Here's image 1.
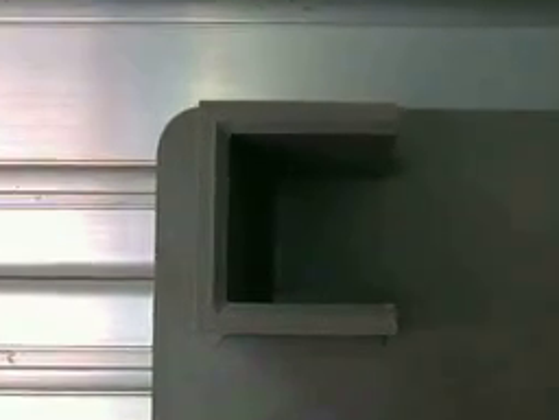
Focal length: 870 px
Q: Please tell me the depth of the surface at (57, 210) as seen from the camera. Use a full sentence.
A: From where the picture was taken, the surface at (57, 210) is about 19.3 cm away.
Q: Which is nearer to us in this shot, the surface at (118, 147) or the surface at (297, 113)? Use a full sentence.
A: Of the surface at (297, 113) and the surface at (118, 147), the one nearer the lens is the surface at (297, 113).
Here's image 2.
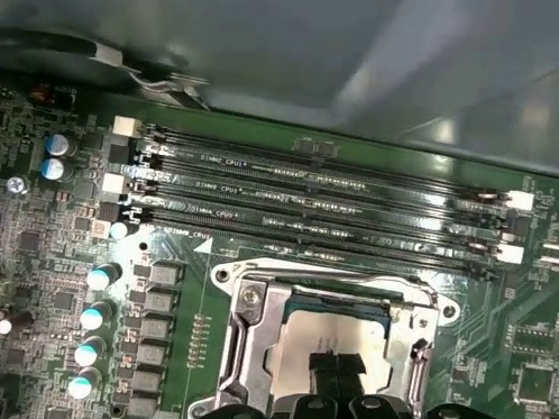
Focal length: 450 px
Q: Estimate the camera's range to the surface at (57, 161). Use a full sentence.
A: Looking through the camera, the surface at (57, 161) is about 16.8 cm away.
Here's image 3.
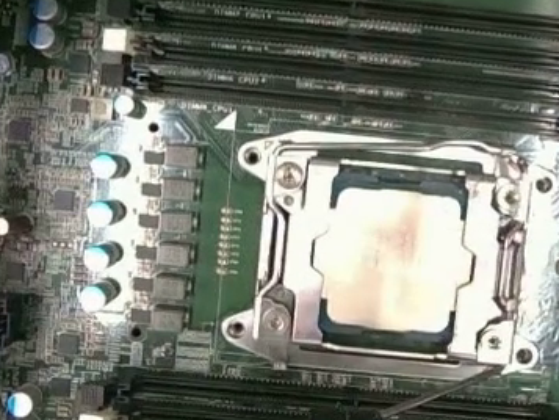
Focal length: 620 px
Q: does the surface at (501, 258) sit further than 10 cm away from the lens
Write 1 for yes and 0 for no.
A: 1
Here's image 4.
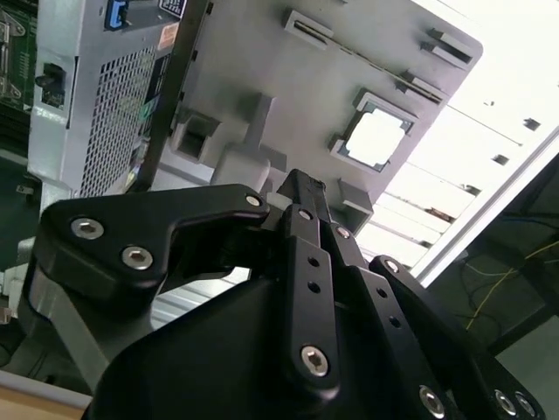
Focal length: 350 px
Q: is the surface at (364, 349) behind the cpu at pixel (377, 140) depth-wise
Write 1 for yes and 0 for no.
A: 0
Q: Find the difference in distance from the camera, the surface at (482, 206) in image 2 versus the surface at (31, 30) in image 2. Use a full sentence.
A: The extra depth of the surface at (482, 206) in image 2 over the surface at (31, 30) in image 2 is 6.0 cm.
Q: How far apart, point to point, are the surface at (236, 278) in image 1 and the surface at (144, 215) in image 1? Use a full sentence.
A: The surface at (144, 215) in image 1 lies at a distance from the surface at (236, 278) in image 1 of about 4.6 cm.
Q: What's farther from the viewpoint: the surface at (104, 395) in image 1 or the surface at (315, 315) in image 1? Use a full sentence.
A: In terms of distance to the camera, between the surface at (104, 395) in image 1 and the surface at (315, 315) in image 1 the larger belongs to the surface at (104, 395) in image 1.
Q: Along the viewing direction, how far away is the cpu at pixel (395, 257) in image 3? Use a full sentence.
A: The cpu at pixel (395, 257) in image 3 appears at a camera distance of 19.3 cm.
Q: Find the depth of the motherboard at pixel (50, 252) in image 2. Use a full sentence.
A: The distance between the camera and the motherboard at pixel (50, 252) in image 2 comes out to 17.9 cm.
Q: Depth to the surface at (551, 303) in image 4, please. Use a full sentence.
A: In camera coordinates, the surface at (551, 303) in image 4 has a depth of 127.9 cm.
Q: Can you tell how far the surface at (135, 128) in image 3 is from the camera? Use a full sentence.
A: The surface at (135, 128) in image 3 lies at roughly 20.2 cm from the camera.
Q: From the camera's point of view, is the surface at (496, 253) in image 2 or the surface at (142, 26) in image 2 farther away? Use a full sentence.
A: Comparing how far the surface at (142, 26) in image 2 and the surface at (496, 253) in image 2 are from the camera, the farther is the surface at (496, 253) in image 2.
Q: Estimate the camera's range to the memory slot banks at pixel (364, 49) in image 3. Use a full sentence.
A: By my estimate, the memory slot banks at pixel (364, 49) in image 3 is 19.6 cm from the camera.
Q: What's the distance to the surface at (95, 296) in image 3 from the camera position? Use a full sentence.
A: The z-distance from the camera to the surface at (95, 296) in image 3 is 19.8 cm.
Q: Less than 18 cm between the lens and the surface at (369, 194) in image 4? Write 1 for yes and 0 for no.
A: 0
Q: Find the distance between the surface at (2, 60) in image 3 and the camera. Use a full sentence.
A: By my estimate, the surface at (2, 60) in image 3 is 20.0 cm from the camera.
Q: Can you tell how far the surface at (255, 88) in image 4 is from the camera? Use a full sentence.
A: The surface at (255, 88) in image 4 appears at a camera distance of 31.1 cm.
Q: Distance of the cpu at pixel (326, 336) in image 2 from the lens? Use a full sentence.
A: From the lens, the cpu at pixel (326, 336) in image 2 is about 17.5 cm away.
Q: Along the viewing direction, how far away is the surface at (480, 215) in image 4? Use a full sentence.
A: In camera coordinates, the surface at (480, 215) in image 4 has a depth of 37.9 cm.
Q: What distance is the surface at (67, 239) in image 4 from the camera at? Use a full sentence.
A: The surface at (67, 239) in image 4 is at a depth of 6.7 cm.
